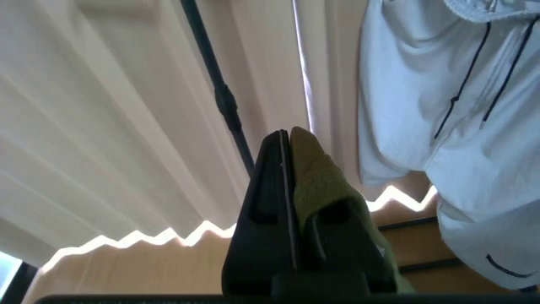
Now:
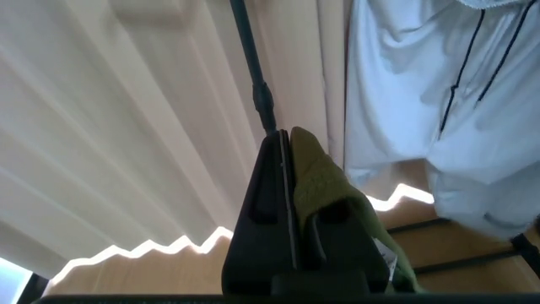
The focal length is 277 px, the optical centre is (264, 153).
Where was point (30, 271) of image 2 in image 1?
[20, 260]
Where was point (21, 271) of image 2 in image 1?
[11, 260]
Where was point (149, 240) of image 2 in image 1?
[136, 231]
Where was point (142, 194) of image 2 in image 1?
[124, 188]
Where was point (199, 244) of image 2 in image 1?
[184, 237]
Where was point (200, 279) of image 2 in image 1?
[185, 271]
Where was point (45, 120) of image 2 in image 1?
[20, 114]
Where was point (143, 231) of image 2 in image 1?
[130, 223]
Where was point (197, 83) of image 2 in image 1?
[171, 79]
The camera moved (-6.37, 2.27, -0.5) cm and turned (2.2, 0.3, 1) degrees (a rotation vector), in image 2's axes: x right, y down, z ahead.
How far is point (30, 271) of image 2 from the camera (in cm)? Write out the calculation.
Match in image 1: (20, 260)
Lens distortion: small
Corrected for the turn = (20, 260) rotated by (-2.2, -0.3, -1) degrees = (15, 277)
Shift in x = 15 - 30 = -15 px
Pixels from centre = 15 - 264 = -249 px
Depth = (focal length * move right - pixels from centre * move ahead) / shift = (277 * (-6.37) - (-249) * (-0.5)) / (-15) = (-1764.49 - 124.5) / (-15) = -1888.99 / (-15) = 125.9 cm
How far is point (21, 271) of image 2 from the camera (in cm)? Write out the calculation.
Match in image 1: (11, 260)
Lens distortion: small
Corrected for the turn = (11, 260) rotated by (-2.2, -0.3, -1) degrees = (6, 278)
Shift in x = 6 - 21 = -15 px
Pixels from centre = 6 - 264 = -258 px
Depth = (focal length * move right - pixels from centre * move ahead) / shift = (277 * (-6.37) - (-258) * (-0.5)) / (-15) = (-1764.49 - 129) / (-15) = -1893.49 / (-15) = 126.2 cm
